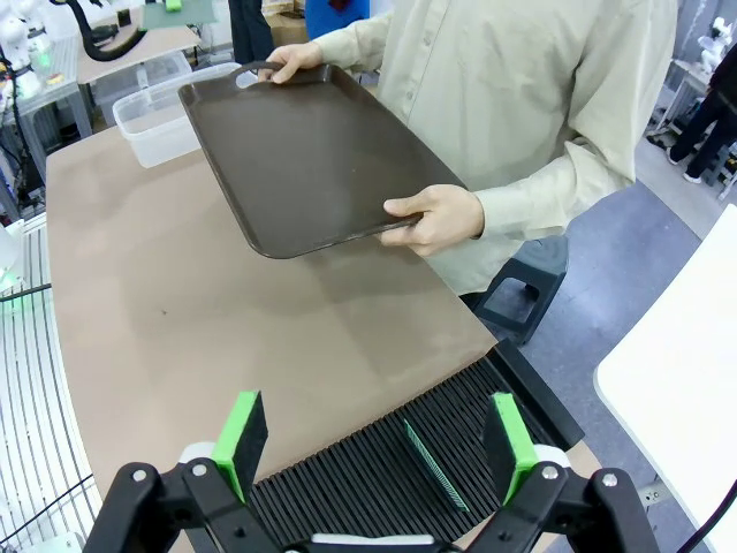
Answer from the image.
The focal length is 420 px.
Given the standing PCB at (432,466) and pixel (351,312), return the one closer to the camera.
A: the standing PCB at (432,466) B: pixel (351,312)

A

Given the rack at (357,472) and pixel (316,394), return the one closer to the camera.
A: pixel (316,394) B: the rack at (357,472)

B

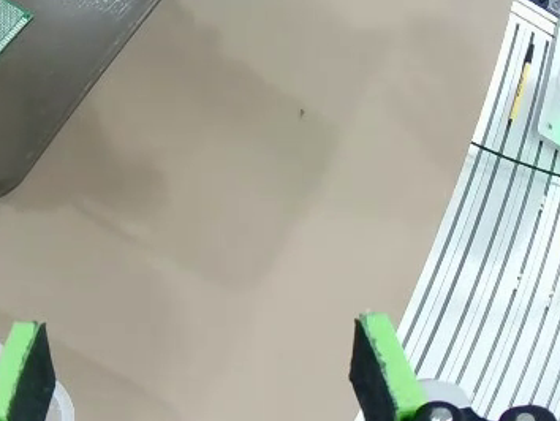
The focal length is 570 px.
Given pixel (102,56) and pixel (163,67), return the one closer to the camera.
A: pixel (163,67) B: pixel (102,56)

B

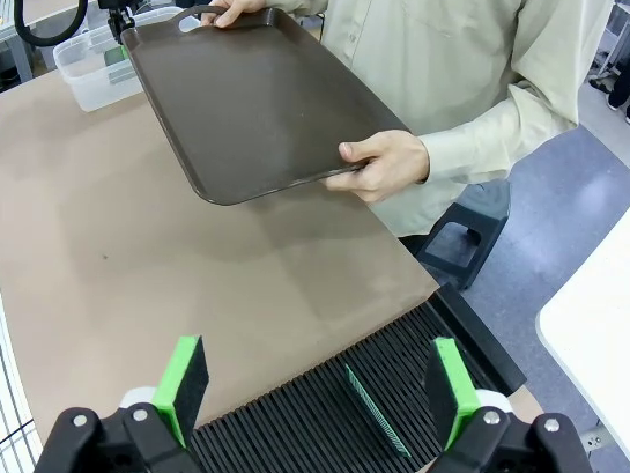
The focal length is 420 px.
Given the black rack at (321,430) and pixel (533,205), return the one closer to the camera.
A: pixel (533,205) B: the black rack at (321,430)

B

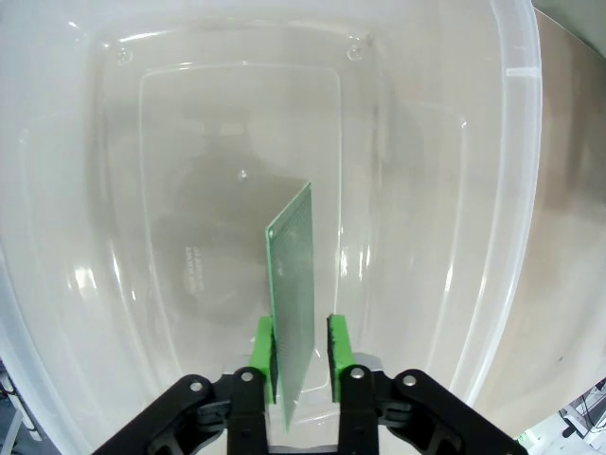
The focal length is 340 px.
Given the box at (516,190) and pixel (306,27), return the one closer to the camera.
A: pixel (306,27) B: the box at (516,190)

B

